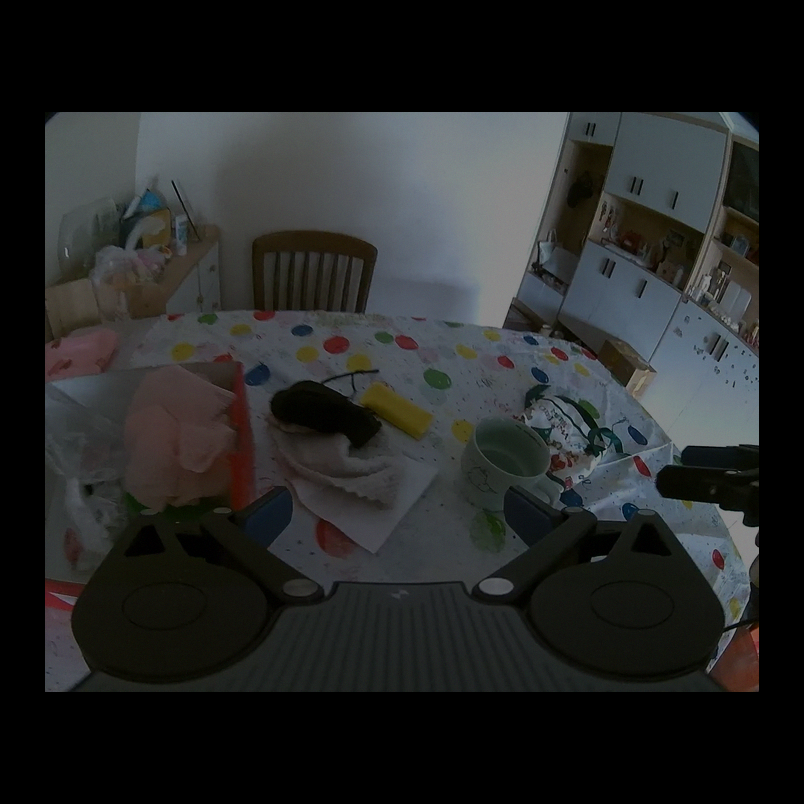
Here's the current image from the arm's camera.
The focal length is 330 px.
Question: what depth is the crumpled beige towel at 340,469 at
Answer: 30 cm

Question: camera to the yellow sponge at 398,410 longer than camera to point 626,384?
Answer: nope

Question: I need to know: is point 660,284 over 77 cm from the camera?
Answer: yep

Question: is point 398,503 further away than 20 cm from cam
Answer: yep

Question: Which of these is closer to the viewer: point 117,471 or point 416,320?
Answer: point 117,471

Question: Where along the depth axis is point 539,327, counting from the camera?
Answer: 272 cm

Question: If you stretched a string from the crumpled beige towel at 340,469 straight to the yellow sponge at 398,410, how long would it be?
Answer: 14 cm

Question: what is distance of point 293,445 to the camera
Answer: 34 cm

